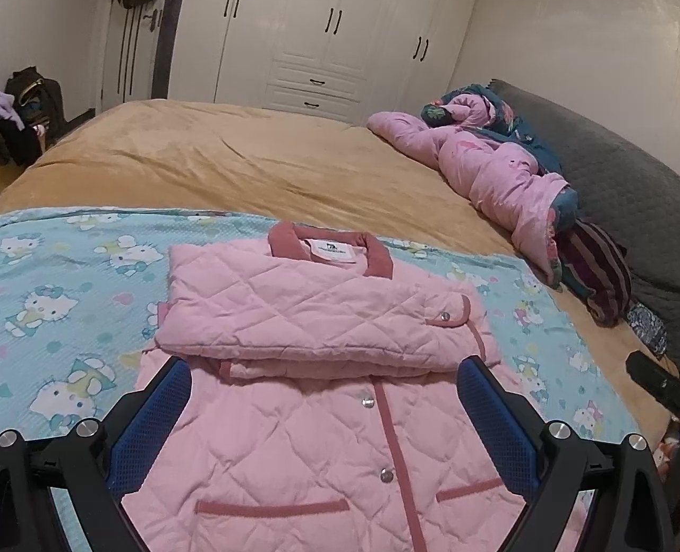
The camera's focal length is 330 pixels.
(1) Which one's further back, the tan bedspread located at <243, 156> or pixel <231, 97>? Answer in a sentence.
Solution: Pixel <231, 97> is the more distant one.
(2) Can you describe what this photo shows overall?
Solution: It shows a bedroom with a large bed, where a pink quilted jacket lies on a light blue cartoon-print blanket between two gripper jaws. Rolled-up pink and teal bedding rests near a grey headboard on the right. White cabinets with dark handles stand in the background.
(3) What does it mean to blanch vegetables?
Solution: Boil briefly, then cool in ice water
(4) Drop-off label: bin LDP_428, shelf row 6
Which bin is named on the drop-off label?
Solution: The label names bin LDP_428.
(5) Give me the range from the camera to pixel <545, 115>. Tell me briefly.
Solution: Depth: 148.0 cm.
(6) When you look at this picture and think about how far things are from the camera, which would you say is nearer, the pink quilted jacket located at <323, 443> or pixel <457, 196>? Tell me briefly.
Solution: Looks like the pink quilted jacket located at <323, 443>.
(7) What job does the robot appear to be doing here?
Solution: Folding a pink jacket
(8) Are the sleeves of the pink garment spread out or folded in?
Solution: Folded in across the front
